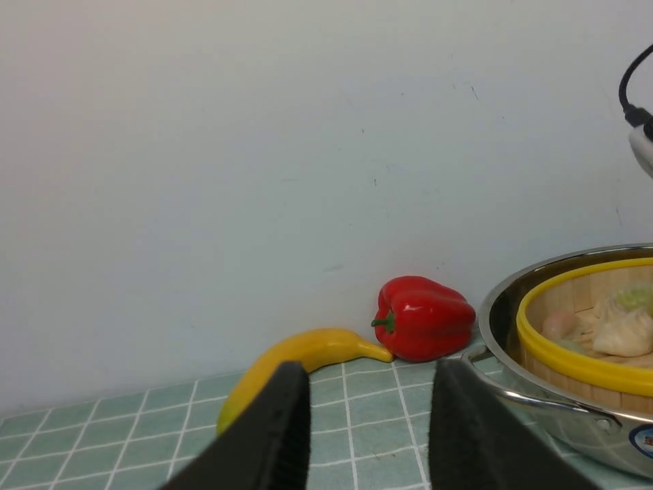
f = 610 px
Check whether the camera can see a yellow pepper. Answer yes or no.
No.
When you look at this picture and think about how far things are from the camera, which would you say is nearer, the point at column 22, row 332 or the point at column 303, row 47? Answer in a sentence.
It's the point at column 303, row 47.
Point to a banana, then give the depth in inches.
column 300, row 351, 24 inches
